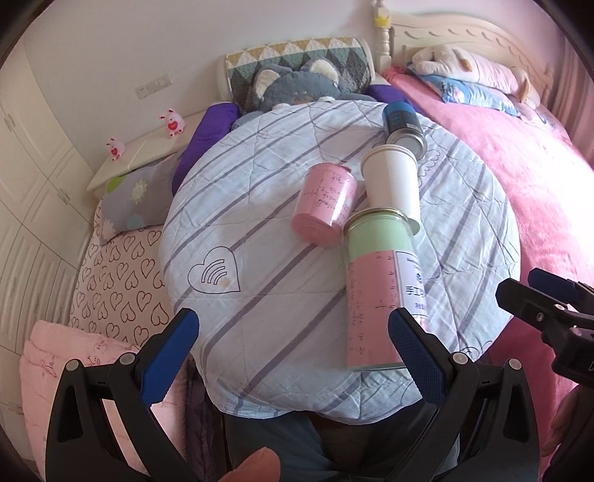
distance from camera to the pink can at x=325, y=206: 213 millimetres
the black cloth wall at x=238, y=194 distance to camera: can't see any black cloth wall
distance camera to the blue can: 268 millimetres
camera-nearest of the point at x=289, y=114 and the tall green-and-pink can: the tall green-and-pink can
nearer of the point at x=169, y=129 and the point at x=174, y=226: the point at x=174, y=226
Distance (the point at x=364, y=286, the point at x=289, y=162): 245 millimetres
